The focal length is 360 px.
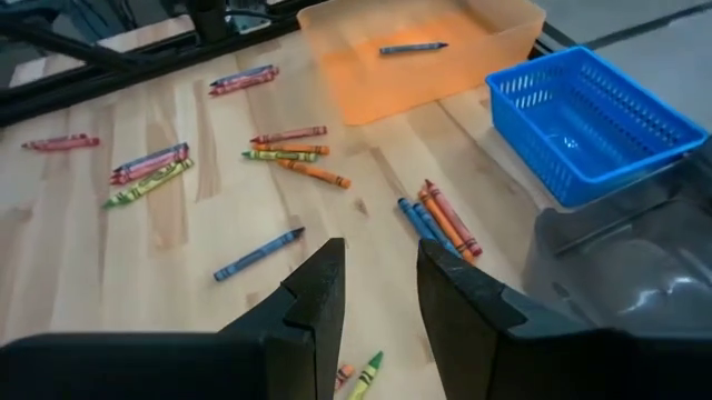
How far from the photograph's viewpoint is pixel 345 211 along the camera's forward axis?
0.356 metres

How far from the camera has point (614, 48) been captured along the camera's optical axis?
1728 millimetres

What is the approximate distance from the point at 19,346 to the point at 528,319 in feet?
0.223

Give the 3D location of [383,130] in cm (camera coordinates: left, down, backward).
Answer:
(-3.3, -7.6, -41.5)

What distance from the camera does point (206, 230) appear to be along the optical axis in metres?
0.365

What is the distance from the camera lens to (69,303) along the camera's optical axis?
335 mm

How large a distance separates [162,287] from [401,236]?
22.4cm

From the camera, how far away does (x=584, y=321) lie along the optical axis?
0.699ft

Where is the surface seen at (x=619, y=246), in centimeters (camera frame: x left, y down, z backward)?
(-21.8, 4.0, -29.6)

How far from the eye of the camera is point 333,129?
0.427 m

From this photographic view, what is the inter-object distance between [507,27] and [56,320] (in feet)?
1.919

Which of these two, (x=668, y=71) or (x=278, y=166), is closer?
(x=278, y=166)

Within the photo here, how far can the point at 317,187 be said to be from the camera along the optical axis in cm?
37.8

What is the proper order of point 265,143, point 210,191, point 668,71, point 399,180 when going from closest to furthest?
point 399,180 → point 210,191 → point 265,143 → point 668,71

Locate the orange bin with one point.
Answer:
(423, 55)

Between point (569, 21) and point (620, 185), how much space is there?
2079mm

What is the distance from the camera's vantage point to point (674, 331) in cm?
25.4
